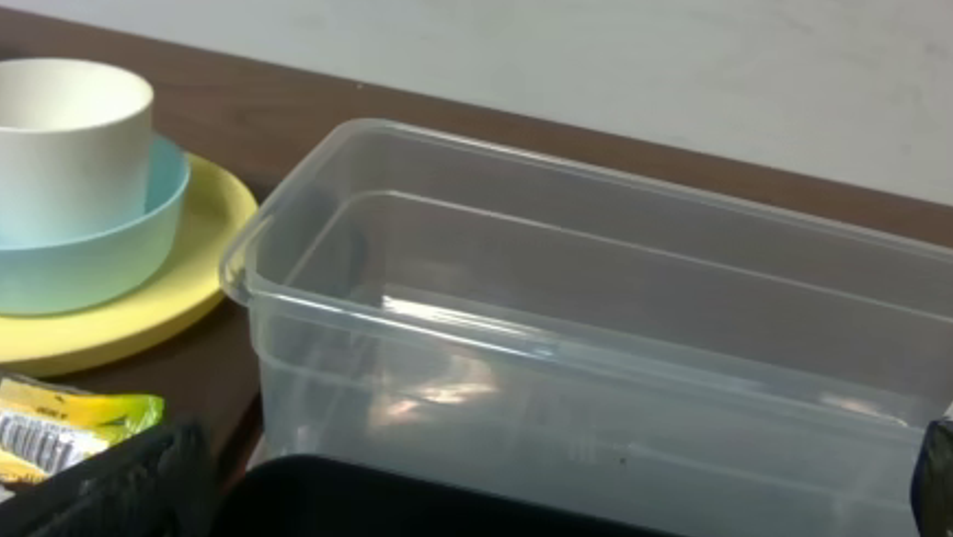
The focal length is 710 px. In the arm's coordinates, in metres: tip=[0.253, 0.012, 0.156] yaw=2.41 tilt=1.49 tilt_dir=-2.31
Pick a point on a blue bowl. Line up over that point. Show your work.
Blue bowl: pixel (36, 257)
Spot straight below the gripper: below the picture
Gap right in the picture ≈ -0.197 m
Gap up in the picture ≈ 0.173 m
Picture right, in the arm's axes = (cos(yaw), sin(yaw)) = (cos(2.41), sin(2.41)) = (-0.744, 0.668)
Picture up, in the arm's axes = (-sin(yaw), cos(yaw)) = (-0.668, -0.744)
Move = gap right · picture right + gap up · picture up = -0.197 · (-0.744, 0.668) + 0.173 · (-0.668, -0.744) = (0.031, -0.260) m
New position = tip + move = (0.253, 0.012) + (0.031, -0.260) = (0.284, -0.248) m
Distance to move = √(0.031² + (-0.260)²) = 0.262 m
Lined up before moving (within 0.02 m)? 0.262 ≥ 0.02, so no
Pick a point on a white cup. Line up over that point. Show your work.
White cup: pixel (47, 136)
Spot straight below the gripper: below the picture
Gap right in the picture ≈ -0.196 m
Gap up in the picture ≈ 0.193 m
Picture right, in the arm's axes = (cos(yaw), sin(yaw)) = (cos(2.41), sin(2.41)) = (-0.744, 0.668)
Picture up, in the arm's axes = (-sin(yaw), cos(yaw)) = (-0.668, -0.744)
Move = gap right · picture right + gap up · picture up = -0.196 · (-0.744, 0.668) + 0.193 · (-0.668, -0.744) = (0.017, -0.275) m
New position = tip + move = (0.253, 0.012) + (0.017, -0.275) = (0.270, -0.263) m
Distance to move = √(0.017² + (-0.275)²) = 0.276 m
Lined up before moving (within 0.02 m)? 0.276 ≥ 0.02, so no
